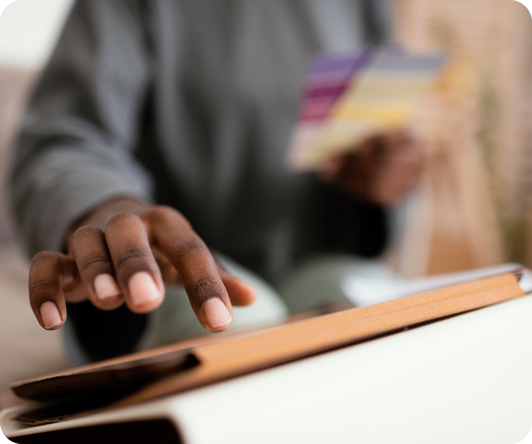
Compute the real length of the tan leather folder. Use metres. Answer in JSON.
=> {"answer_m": 0.240}
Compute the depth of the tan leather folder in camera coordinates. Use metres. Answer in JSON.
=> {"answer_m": 0.230}
